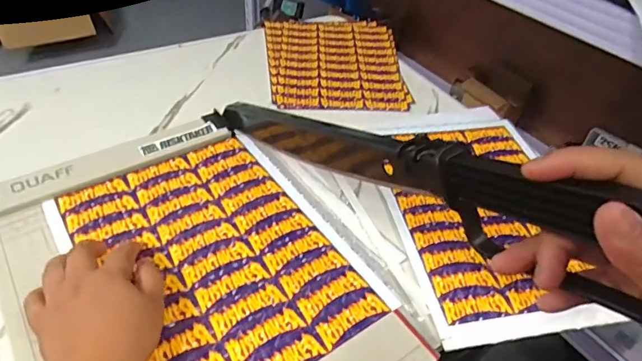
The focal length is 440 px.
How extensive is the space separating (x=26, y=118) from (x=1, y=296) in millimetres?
287

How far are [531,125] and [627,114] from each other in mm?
335

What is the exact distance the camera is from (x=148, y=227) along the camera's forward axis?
1.306 ft

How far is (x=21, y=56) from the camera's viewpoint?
1.500 m

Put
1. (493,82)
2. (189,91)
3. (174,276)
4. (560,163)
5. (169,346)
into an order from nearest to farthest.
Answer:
(560,163) < (169,346) < (174,276) < (189,91) < (493,82)

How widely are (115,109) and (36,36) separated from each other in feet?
3.990

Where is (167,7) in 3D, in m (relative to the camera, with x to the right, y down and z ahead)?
(-0.642, -0.726, 1.858)

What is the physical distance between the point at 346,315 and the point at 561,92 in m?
0.970

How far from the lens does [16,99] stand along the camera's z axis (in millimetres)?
564

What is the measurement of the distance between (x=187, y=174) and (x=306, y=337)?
8.27 inches

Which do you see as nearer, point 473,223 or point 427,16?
point 473,223

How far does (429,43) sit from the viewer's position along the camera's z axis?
1.384 meters

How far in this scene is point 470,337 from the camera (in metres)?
0.372

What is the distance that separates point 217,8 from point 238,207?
1768 mm

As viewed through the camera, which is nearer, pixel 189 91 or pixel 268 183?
pixel 268 183

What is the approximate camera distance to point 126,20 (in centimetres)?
171.9

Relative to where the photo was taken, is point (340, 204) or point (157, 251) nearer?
point (157, 251)

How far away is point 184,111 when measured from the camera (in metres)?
0.579

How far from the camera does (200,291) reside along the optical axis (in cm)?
35.7

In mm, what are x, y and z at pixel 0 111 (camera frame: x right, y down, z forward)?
(-393, -84, 545)

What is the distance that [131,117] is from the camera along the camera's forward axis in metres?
0.569

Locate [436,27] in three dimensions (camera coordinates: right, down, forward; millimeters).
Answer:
(346, -459, 1334)

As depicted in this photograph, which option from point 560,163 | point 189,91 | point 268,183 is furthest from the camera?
point 189,91
